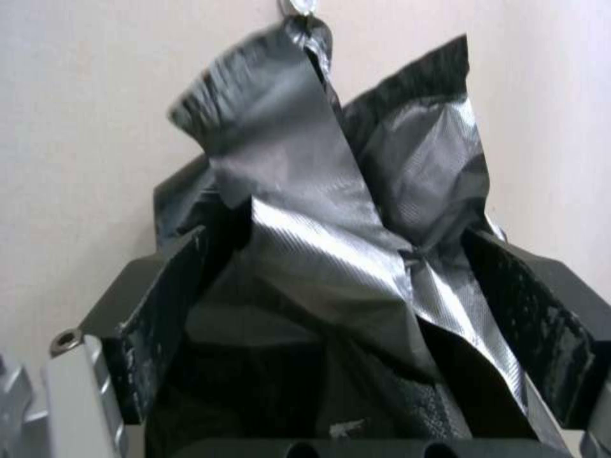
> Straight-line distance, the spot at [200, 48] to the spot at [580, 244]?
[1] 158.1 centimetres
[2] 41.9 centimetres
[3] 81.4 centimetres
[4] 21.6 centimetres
3
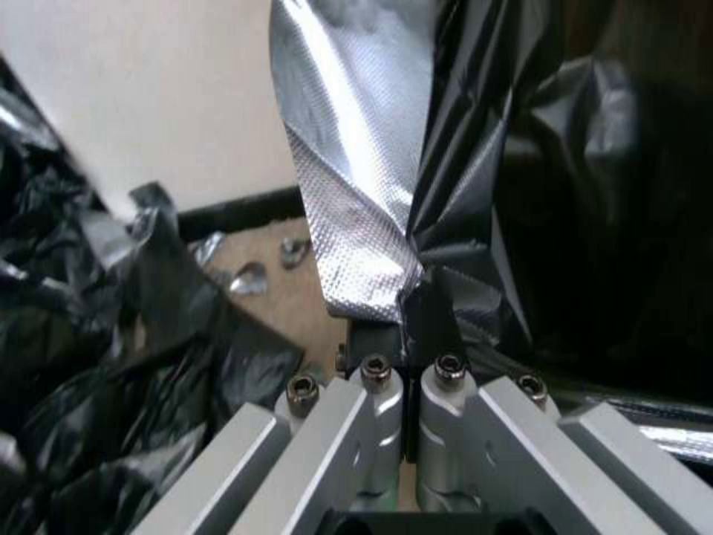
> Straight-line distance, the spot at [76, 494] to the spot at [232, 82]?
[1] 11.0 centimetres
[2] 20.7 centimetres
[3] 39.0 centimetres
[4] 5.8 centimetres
3
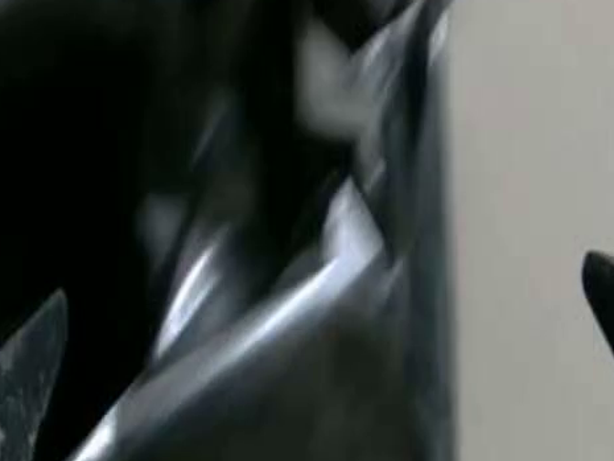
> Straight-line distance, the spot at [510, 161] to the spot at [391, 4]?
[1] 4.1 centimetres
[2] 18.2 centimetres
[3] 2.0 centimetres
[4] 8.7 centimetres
4
